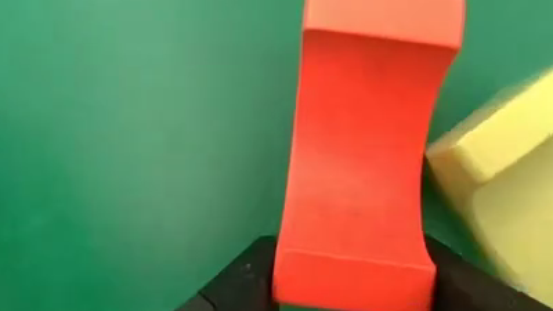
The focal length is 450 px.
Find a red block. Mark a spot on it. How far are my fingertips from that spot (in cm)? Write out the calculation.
Where the fingertips would meet: at (341, 263), depth ≈ 11.0 cm
Red block: at (380, 28), depth ≈ 8.2 cm
Forward = object depth - fingertip depth = 8.2 - 11.0 = -2.8 cm
Right of the fingertips ≈ 0.5 cm
Down from the fingertips ≈ -4.8 cm
Straight-line distance = √(forward² + right² + down²) = √((-2.8)² + 0.5² + (-4.8)²) = 5.6 cm
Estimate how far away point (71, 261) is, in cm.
11.5
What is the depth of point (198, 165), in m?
0.119
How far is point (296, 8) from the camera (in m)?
0.122
